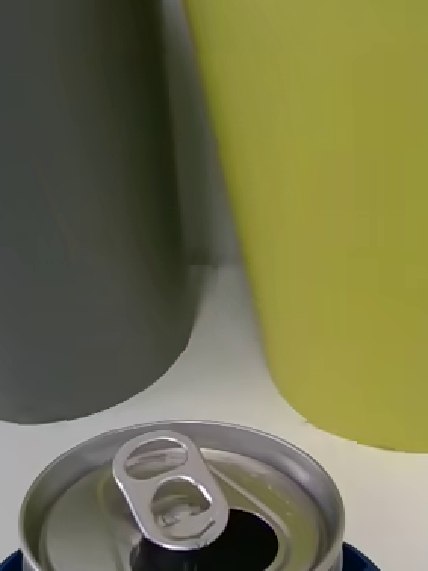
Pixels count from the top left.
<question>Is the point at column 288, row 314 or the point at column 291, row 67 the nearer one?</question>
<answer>point at column 291, row 67</answer>
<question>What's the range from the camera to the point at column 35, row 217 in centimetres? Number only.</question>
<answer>25.7</answer>
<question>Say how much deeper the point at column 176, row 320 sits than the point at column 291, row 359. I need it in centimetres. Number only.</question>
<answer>6.7</answer>
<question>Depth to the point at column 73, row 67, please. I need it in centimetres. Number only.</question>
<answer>23.4</answer>
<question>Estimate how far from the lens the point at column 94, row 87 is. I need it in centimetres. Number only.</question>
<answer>24.4</answer>
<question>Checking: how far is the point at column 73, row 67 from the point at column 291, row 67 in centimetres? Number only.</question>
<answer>9.1</answer>
